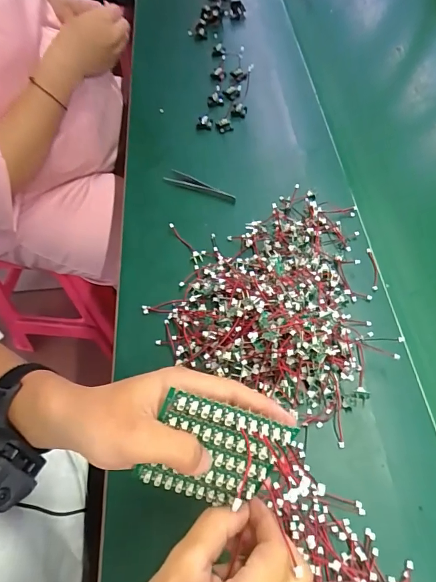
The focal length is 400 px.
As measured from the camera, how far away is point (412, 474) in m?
0.342

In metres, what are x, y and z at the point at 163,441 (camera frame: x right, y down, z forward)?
(-0.031, 0.086, 0.227)

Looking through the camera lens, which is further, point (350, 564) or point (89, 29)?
point (89, 29)

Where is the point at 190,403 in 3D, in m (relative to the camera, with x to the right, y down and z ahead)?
(-0.016, 0.066, 0.234)

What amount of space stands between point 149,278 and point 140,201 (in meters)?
0.135

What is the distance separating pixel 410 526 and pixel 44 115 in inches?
25.88

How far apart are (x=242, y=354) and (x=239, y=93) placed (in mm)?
462

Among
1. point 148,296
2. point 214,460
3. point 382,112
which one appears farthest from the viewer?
point 382,112

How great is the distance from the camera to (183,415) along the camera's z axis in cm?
24.3

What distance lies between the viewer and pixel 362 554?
30.6cm

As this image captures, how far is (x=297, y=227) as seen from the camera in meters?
0.470

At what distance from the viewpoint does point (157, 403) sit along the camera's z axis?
245 millimetres

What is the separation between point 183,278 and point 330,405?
205 mm

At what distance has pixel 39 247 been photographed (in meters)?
0.710

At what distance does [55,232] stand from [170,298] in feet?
1.208

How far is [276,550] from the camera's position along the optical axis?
0.715 ft

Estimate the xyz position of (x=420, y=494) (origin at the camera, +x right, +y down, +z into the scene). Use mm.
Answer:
(169, 169, 333)

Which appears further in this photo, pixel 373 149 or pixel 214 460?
pixel 373 149

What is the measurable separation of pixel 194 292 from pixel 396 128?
48.87 inches

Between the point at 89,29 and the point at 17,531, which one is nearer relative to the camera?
the point at 17,531

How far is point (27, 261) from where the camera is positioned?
746mm

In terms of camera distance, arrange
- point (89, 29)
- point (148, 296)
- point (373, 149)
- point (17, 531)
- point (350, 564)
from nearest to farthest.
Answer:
1. point (350, 564)
2. point (17, 531)
3. point (148, 296)
4. point (89, 29)
5. point (373, 149)

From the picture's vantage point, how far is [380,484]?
33.6 cm
